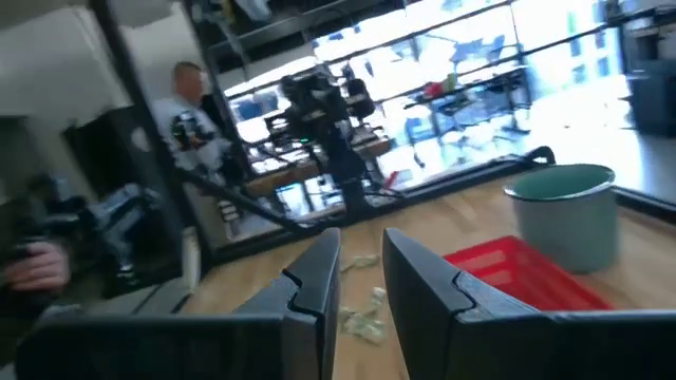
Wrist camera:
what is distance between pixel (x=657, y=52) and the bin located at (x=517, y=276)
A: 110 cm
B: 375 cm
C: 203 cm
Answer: B
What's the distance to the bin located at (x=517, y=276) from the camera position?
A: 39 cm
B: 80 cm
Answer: A
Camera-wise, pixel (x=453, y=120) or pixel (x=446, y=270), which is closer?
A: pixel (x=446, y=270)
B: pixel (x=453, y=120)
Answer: A
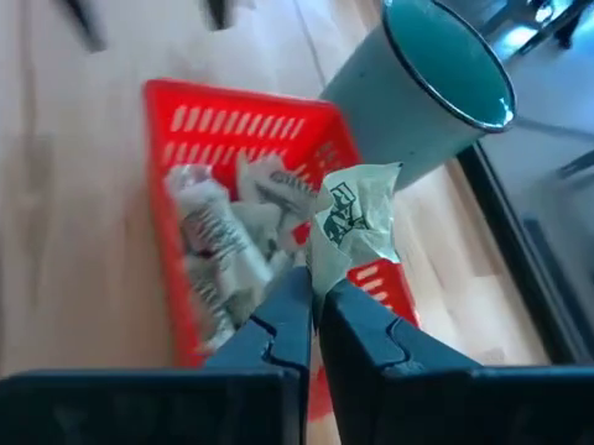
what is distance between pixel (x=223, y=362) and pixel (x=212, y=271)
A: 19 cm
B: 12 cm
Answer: B
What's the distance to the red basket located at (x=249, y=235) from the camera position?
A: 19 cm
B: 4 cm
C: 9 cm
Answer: A
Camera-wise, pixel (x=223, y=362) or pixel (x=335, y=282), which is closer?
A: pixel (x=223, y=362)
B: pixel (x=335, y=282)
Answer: A
